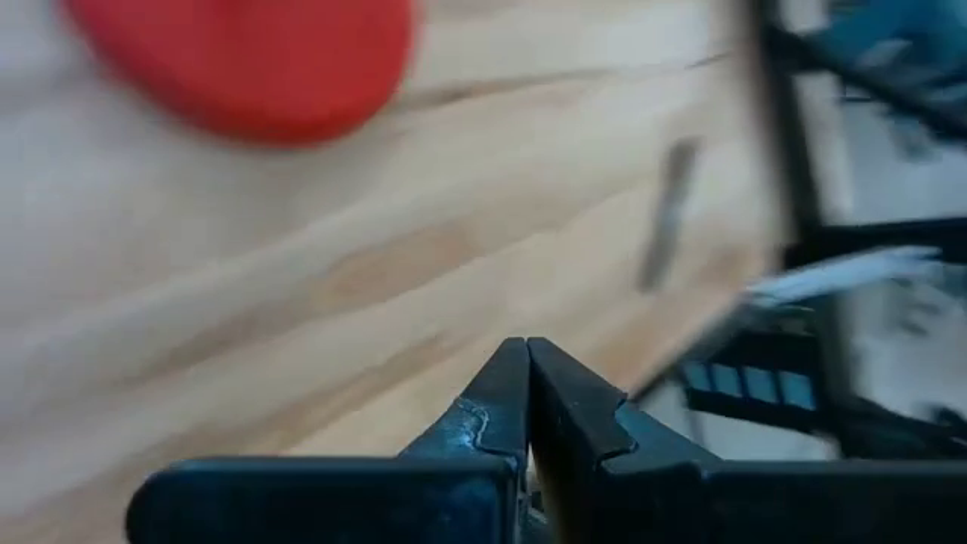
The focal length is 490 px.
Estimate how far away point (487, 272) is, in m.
0.298
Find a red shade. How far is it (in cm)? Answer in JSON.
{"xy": [277, 70], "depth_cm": 21.3}
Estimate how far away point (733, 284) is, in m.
0.472
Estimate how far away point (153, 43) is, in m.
0.189
